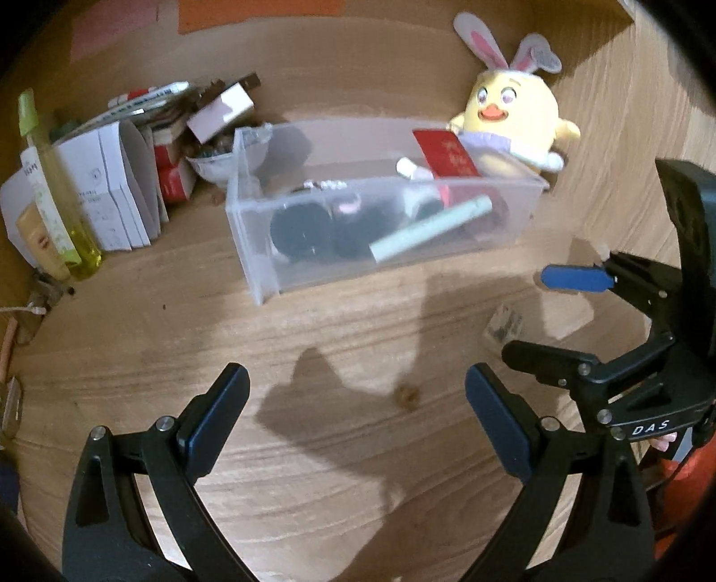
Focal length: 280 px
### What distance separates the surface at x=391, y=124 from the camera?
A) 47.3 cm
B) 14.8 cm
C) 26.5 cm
C)

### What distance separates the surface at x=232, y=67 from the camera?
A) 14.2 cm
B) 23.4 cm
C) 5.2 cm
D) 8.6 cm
B)

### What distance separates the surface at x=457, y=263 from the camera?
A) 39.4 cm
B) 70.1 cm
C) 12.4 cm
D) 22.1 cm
D)

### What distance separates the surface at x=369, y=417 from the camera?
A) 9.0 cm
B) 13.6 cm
B)

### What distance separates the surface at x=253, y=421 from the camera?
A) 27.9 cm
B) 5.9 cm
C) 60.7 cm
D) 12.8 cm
D)

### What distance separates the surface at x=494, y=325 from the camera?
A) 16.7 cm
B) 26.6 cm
A)

